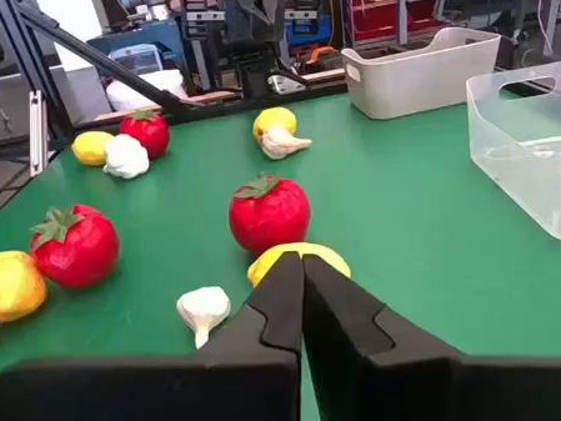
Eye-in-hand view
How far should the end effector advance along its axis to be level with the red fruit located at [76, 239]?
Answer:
19.5 centimetres.
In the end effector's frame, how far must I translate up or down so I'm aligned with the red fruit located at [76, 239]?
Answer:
8.7 centimetres down.
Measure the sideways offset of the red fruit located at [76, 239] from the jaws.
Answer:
16.0 centimetres to the left.
